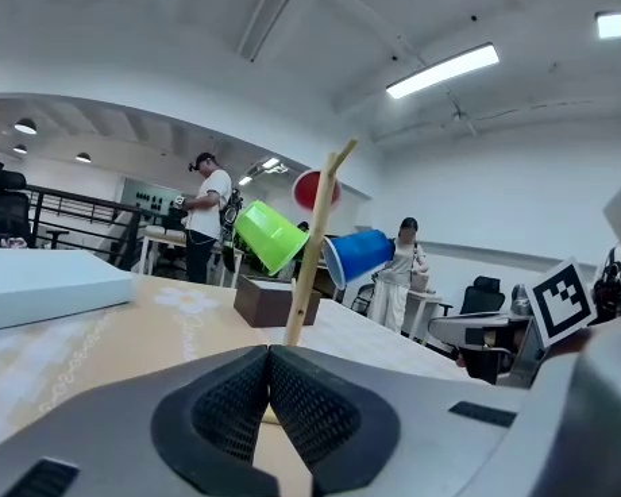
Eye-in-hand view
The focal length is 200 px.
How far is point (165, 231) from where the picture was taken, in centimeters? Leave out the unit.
229.1
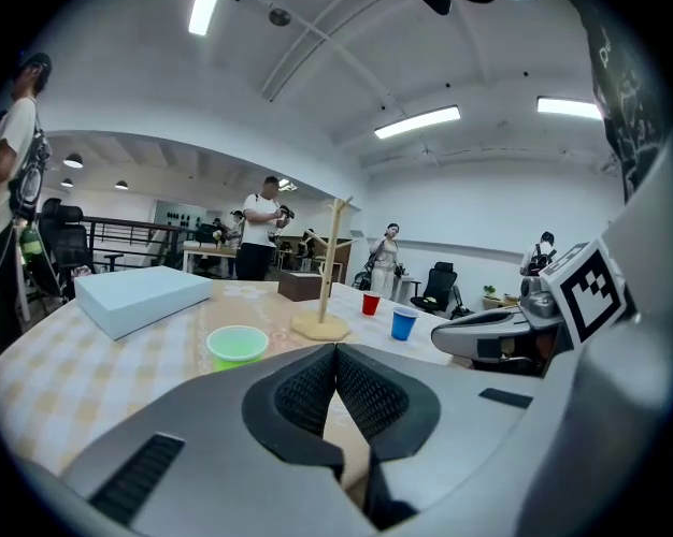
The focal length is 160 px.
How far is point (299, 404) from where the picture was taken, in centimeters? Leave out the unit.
6.8
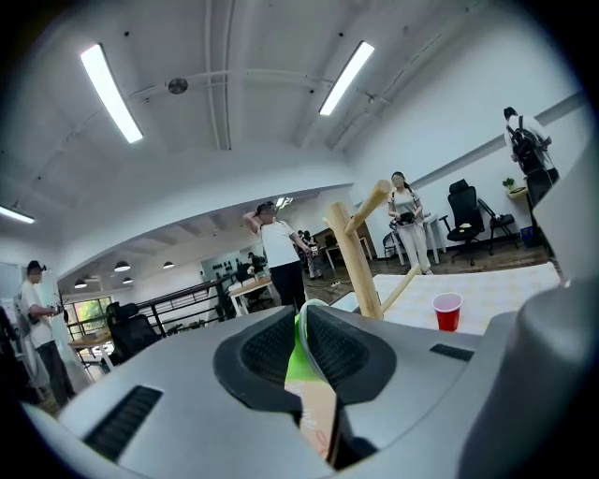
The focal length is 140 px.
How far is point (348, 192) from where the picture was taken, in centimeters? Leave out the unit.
389.8
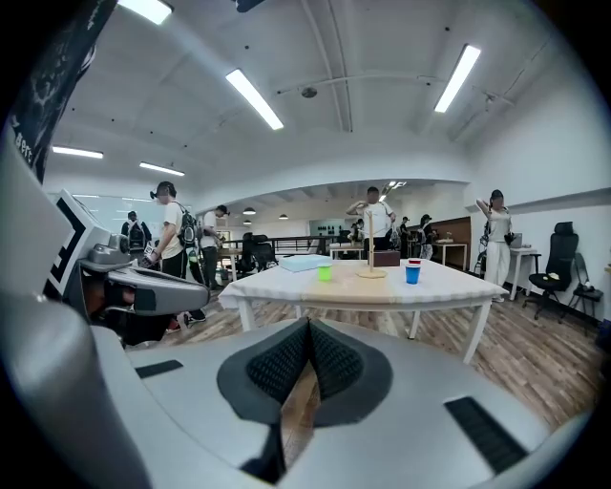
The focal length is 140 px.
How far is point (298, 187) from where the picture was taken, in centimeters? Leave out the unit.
344.7
